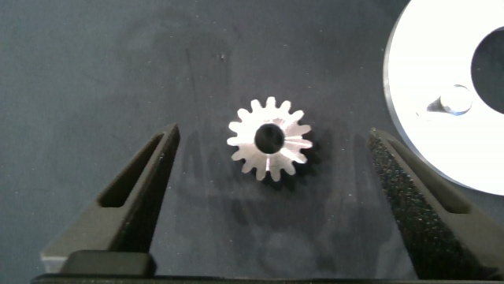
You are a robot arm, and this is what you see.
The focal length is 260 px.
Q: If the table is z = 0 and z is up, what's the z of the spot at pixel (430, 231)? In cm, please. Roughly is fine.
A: about 7 centimetres
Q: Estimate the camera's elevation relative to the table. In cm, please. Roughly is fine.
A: about 15 centimetres
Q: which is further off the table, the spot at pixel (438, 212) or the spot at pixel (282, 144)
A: the spot at pixel (438, 212)
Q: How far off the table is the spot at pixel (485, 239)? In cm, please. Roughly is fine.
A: about 8 centimetres
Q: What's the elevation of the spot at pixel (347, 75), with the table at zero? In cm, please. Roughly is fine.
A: about 0 centimetres
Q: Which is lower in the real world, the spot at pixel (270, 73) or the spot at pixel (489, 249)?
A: the spot at pixel (270, 73)
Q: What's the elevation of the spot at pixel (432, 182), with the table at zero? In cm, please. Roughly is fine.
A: about 6 centimetres
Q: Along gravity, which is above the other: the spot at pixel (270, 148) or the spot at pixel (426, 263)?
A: the spot at pixel (426, 263)
